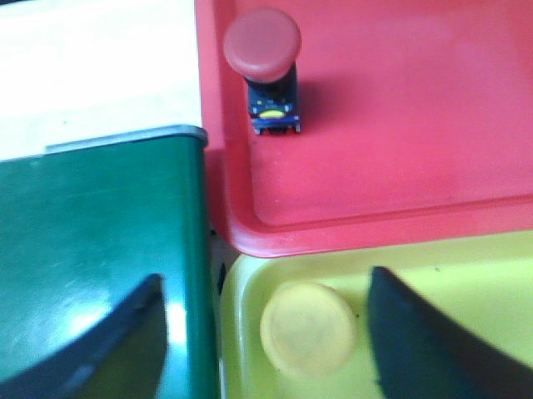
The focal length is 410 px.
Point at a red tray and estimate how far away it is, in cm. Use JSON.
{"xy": [400, 166], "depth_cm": 25.6}
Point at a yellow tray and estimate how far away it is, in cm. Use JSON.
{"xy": [466, 283], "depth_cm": 23.3}
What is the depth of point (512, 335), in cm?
22.3
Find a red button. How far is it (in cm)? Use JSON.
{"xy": [264, 46], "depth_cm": 20.3}
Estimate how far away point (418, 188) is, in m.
0.250
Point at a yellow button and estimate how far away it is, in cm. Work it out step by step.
Position in the image: (307, 328)
Edge pixels: (260, 330), (356, 330)
Span in pixels = 356 - 260 = 96 px
Real span: about 3.8 cm
Distance = focal length * real span / span in pixels = 410 * 3.8 / 96 = 16.2 cm
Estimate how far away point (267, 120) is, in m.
0.249
